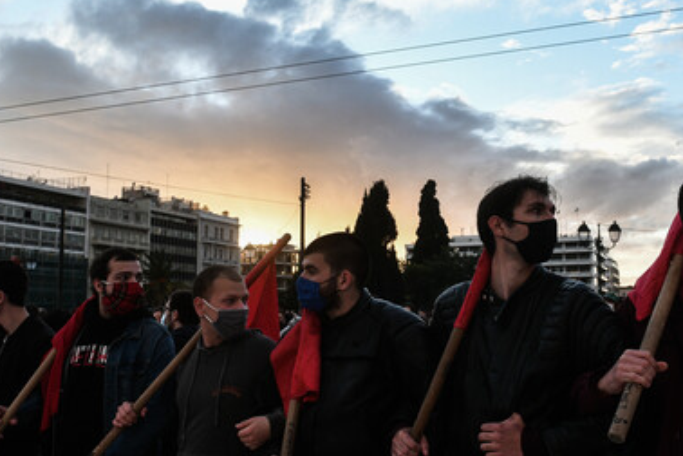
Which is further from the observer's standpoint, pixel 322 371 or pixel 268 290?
pixel 268 290

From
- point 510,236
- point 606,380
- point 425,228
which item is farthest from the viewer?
point 425,228

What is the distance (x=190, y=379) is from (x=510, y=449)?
1882mm

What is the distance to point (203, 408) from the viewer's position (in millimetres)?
3527

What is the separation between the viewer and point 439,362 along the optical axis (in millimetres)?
2690

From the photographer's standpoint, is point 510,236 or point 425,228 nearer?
point 510,236

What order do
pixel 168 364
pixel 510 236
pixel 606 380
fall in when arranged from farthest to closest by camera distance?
pixel 168 364 > pixel 510 236 > pixel 606 380

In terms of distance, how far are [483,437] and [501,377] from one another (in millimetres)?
264

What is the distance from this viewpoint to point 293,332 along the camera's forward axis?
323 centimetres

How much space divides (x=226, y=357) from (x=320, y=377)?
0.77 metres

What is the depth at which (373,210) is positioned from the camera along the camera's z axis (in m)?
56.0

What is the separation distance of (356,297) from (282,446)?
0.72 meters

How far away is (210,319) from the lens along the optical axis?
3639 millimetres

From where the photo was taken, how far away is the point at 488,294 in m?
2.83

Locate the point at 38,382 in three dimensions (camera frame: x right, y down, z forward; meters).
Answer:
(-1.69, 0.86, 3.95)

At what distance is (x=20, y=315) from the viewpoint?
4.33m

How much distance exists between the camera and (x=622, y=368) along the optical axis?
7.12ft

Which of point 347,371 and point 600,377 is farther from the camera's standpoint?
point 347,371

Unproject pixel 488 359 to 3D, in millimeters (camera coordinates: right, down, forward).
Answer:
(566, 504, 2680)

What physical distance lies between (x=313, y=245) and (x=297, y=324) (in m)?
0.37

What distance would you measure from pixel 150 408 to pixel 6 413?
775 mm

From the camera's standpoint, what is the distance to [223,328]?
3.62 metres

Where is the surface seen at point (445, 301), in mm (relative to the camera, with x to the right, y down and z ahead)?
(446, 315, 2995)
